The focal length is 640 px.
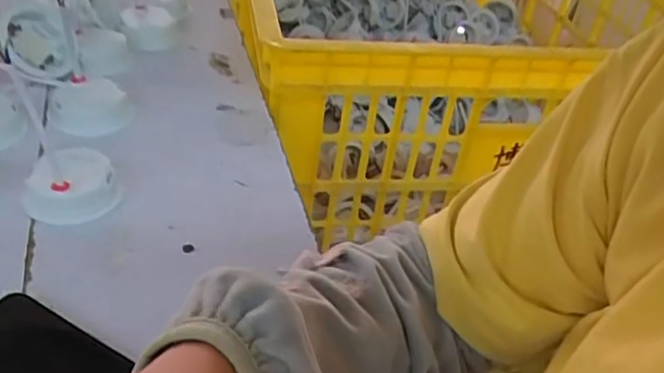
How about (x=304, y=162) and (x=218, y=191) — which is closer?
(x=218, y=191)

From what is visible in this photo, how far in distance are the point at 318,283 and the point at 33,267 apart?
0.221 meters

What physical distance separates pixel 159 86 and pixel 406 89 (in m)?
0.247

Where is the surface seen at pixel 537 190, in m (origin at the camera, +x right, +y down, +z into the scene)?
(0.093, 0.002, 0.292)

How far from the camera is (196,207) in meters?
0.503

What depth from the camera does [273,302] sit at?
0.252m

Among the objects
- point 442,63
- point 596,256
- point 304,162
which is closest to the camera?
point 596,256

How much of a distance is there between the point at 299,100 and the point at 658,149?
0.432 metres

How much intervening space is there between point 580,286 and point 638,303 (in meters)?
0.047

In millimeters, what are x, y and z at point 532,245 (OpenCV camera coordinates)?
(89, 26, 284)

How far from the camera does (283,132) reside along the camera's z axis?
69.5 cm

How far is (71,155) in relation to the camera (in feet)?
1.579

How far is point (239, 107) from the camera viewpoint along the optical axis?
2.026 feet

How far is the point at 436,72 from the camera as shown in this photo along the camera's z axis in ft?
2.083

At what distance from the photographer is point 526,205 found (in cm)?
29.6

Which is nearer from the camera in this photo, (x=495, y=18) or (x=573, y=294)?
(x=573, y=294)

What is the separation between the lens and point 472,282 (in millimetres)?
326

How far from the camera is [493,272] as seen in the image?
31.5 cm

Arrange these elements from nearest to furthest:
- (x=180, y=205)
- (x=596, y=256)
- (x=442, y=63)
(x=596, y=256) → (x=180, y=205) → (x=442, y=63)

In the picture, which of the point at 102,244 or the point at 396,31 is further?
the point at 396,31

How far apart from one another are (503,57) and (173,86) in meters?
0.332

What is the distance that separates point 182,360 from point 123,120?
37.5 cm

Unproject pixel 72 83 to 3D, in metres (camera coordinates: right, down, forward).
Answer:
(-0.237, -0.094, 0.585)
